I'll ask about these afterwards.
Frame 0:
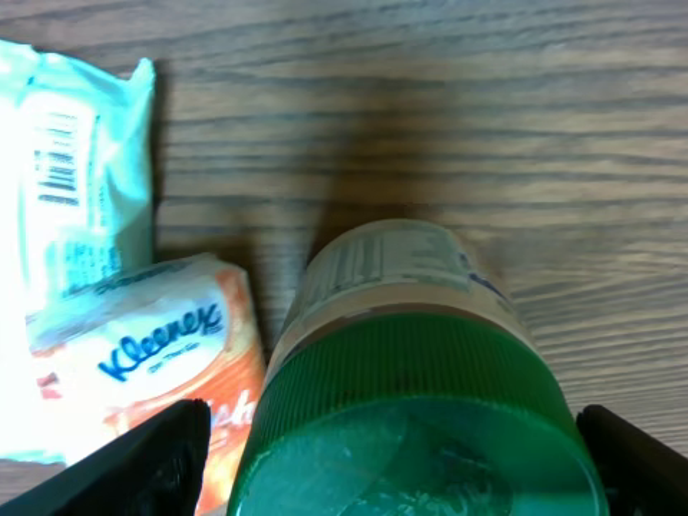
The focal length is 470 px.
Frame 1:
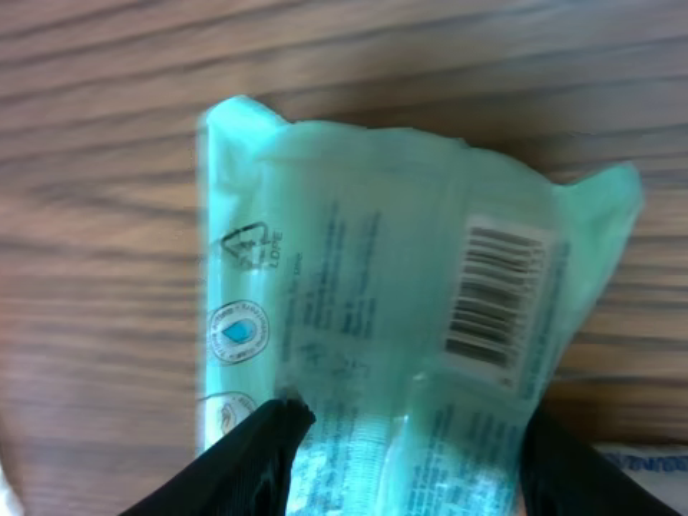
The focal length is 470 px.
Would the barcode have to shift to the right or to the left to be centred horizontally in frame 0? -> right
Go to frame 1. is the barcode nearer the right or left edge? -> right
